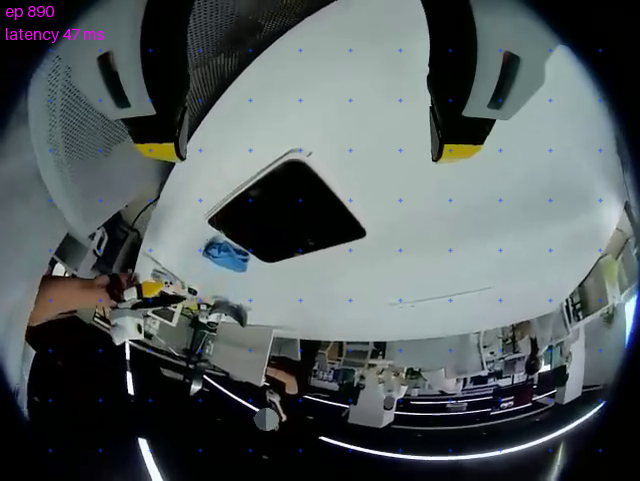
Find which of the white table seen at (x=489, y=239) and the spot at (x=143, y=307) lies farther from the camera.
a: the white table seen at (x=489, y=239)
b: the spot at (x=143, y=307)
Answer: b: the spot at (x=143, y=307)
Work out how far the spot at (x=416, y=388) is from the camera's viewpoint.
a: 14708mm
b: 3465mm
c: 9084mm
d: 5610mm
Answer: b: 3465mm
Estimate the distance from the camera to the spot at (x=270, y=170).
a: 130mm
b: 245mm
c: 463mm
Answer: b: 245mm
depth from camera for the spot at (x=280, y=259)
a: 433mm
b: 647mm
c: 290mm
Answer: a: 433mm
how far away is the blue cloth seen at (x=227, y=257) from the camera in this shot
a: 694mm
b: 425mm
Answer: b: 425mm
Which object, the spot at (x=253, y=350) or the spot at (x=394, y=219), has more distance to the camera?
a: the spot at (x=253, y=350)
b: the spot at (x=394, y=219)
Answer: a: the spot at (x=253, y=350)
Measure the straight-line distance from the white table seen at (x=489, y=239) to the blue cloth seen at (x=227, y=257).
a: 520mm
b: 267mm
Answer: a: 520mm
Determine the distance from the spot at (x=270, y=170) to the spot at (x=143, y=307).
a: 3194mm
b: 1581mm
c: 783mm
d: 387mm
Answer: d: 387mm
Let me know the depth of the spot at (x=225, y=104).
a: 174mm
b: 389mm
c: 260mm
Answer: a: 174mm
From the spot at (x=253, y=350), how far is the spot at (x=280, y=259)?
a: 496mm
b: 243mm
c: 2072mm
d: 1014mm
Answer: d: 1014mm
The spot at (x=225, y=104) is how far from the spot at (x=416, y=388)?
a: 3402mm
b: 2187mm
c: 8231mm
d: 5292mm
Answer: d: 5292mm
